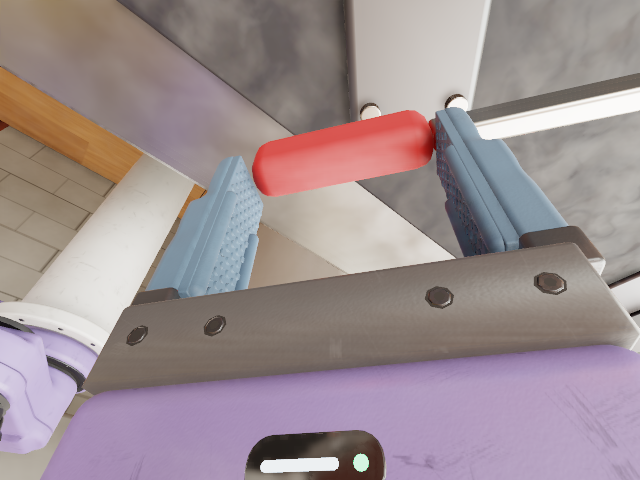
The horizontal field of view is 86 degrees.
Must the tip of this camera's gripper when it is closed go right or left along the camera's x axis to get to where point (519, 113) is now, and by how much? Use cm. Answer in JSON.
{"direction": "right", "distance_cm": 6.9}

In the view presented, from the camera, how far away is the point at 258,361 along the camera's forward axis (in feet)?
0.198

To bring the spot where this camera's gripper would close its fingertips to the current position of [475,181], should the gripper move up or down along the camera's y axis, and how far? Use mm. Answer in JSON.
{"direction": "down", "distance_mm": 17}

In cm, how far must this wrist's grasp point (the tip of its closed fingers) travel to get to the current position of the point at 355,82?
17.7

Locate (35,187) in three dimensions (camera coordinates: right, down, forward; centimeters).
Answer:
(-100.4, -18.5, 121.6)

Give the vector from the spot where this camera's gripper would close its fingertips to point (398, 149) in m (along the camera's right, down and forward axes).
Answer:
(0.023, -0.003, -0.011)

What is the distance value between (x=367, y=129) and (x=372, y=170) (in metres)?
0.017

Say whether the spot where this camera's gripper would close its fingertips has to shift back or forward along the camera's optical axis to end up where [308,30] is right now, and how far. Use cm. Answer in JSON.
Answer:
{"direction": "forward", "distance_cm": 13.0}

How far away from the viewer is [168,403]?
58mm

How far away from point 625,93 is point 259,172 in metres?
0.143

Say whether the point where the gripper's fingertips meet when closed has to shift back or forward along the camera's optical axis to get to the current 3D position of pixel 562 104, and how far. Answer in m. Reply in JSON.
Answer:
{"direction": "back", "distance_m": 0.018}

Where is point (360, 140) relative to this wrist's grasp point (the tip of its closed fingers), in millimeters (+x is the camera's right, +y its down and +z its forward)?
(8, -7, -9)

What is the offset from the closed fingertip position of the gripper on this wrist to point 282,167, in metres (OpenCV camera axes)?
(-0.025, 0.003, -0.003)

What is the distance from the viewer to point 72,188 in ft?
4.280

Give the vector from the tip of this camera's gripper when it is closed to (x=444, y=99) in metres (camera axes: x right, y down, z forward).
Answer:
(0.100, -0.089, 0.150)

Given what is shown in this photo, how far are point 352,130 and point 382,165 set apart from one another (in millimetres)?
20

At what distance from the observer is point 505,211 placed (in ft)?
0.278

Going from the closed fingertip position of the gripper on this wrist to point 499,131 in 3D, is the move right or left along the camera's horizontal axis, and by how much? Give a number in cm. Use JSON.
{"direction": "right", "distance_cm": 6.3}

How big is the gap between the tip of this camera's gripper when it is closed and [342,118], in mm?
198

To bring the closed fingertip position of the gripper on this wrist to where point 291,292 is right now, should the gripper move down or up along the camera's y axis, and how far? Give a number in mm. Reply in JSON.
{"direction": "down", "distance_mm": 44}
